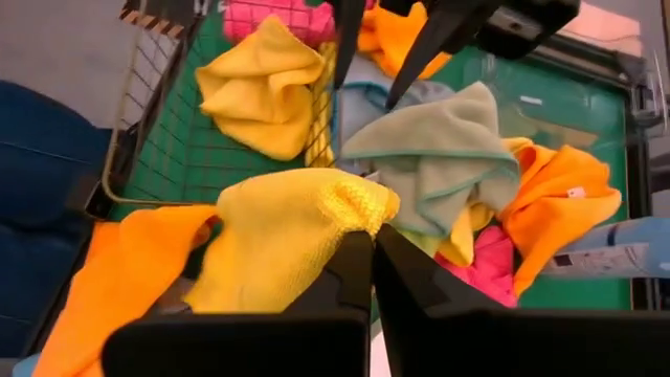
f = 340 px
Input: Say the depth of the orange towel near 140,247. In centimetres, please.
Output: roughly 31.7 cm
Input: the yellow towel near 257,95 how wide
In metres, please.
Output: roughly 0.154 m
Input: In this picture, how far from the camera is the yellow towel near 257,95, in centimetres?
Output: roughly 46.5 cm
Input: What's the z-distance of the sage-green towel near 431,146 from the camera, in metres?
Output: roughly 0.408 m
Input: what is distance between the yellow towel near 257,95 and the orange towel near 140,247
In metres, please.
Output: roughly 0.247 m
